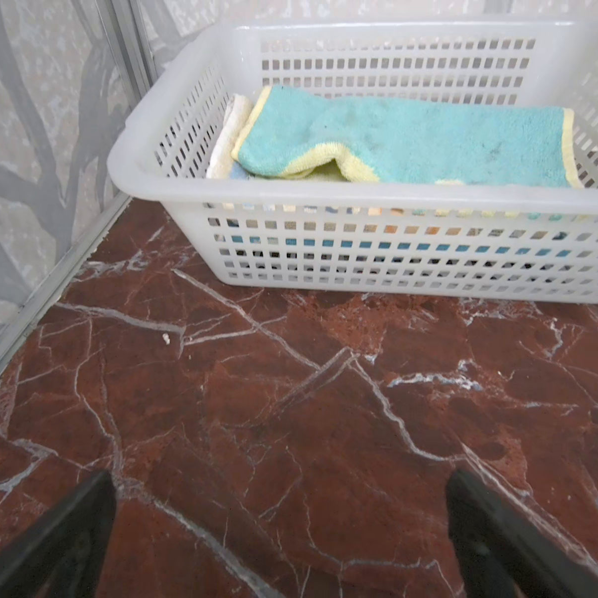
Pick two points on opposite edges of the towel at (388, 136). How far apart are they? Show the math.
Physical size ≈ 24.6 cm
Endpoints: (241, 130), (571, 144)
Size in pixels = √((571 − 241)² + (144 − 130)²) = 330 px
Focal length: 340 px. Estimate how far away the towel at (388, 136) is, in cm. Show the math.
Distance = focal length × physical size / size in pixels = 340 × 24.6 / 330 = 25.3 cm
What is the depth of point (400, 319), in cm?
23.4
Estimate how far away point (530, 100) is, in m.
0.32
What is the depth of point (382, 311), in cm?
24.0
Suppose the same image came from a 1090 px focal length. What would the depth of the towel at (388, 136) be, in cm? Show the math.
Distance = focal length × physical size / size in pixels = 1090 × 24.6 / 330 = 81.3 cm
